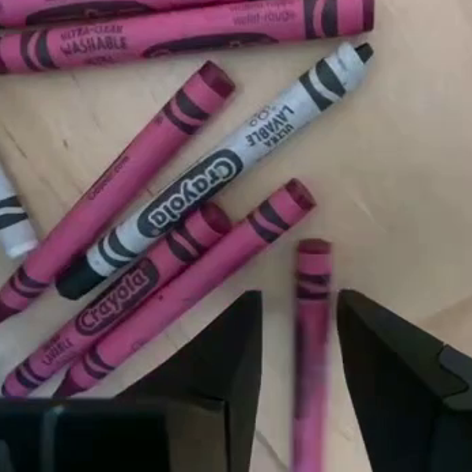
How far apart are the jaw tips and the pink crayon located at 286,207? 2.7 centimetres.
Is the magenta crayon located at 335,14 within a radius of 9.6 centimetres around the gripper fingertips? Yes.
